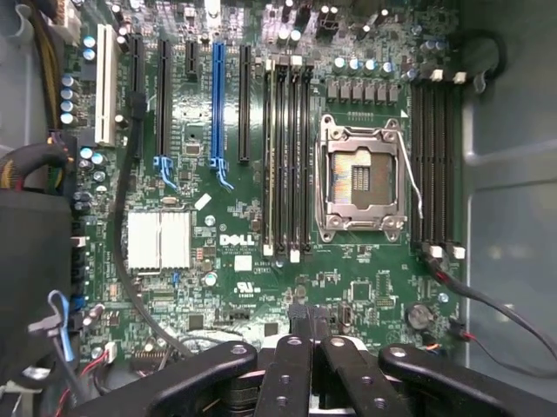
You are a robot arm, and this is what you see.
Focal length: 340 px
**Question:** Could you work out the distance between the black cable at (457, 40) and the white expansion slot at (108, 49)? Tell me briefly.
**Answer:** 28.3 cm

